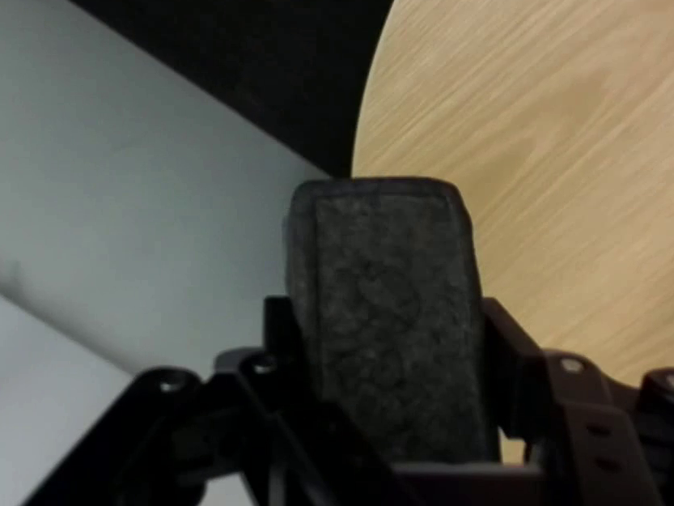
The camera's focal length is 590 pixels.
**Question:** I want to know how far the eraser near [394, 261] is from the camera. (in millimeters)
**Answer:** 157 mm

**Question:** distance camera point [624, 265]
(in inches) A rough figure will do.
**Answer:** 20 in

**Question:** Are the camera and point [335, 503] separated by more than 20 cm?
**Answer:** nope

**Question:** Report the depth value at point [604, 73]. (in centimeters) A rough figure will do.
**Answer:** 44 cm

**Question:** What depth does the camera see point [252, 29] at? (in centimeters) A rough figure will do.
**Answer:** 113 cm

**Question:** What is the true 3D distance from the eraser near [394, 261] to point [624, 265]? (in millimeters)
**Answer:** 402 mm

